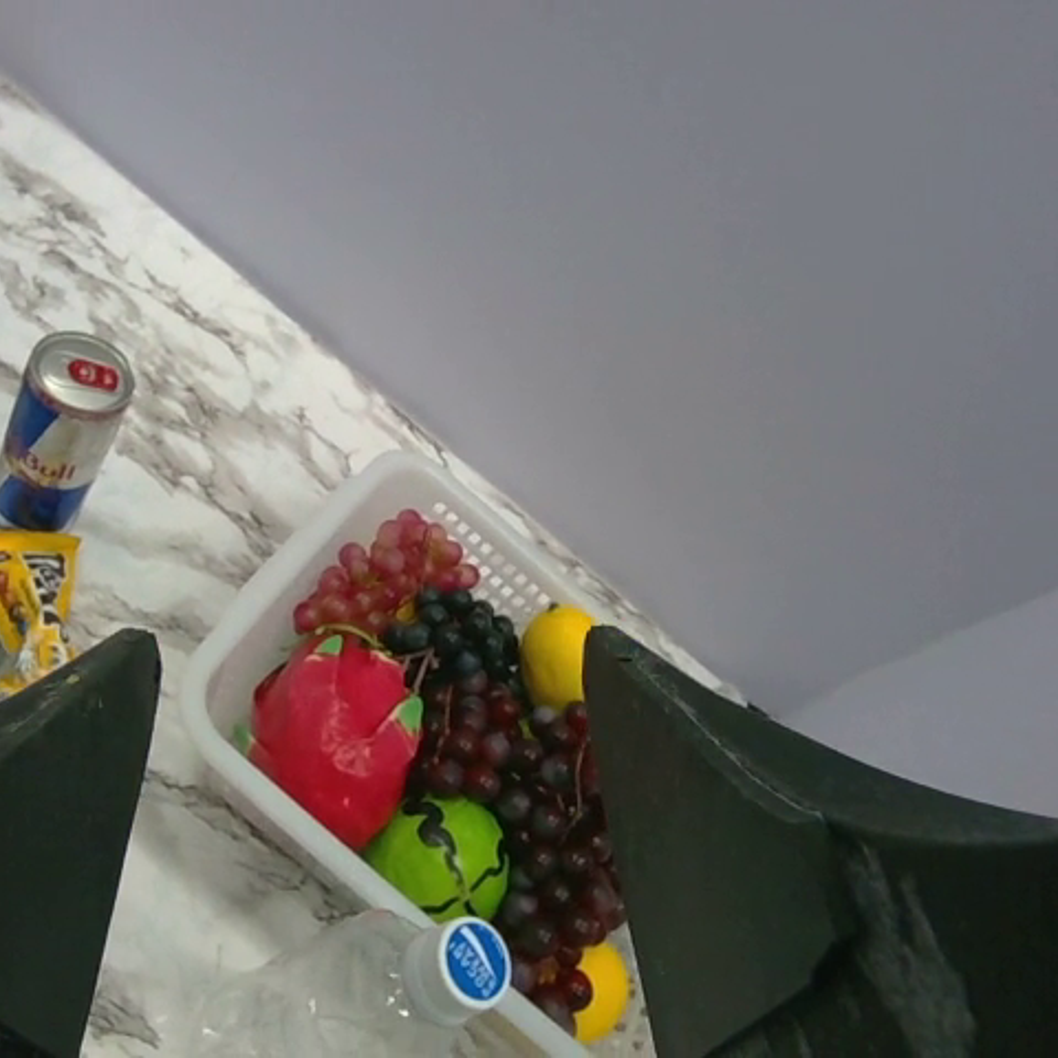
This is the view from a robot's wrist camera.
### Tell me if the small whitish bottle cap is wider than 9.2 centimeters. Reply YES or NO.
NO.

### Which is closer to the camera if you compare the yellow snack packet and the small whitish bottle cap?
The small whitish bottle cap.

